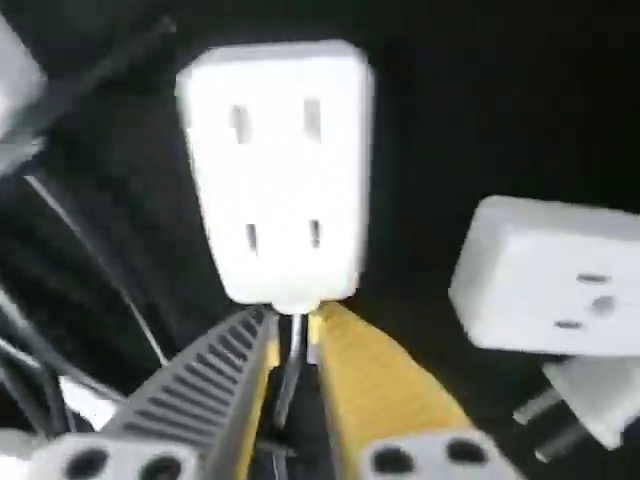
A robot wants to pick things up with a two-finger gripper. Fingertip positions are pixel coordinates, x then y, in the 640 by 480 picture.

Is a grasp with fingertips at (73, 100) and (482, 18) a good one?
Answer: No

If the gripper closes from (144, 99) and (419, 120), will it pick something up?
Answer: Yes

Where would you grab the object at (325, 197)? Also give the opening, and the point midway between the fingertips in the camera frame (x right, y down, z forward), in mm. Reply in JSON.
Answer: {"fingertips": [[147, 199], [422, 193]], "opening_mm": 56, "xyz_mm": [-5, -8, 92]}

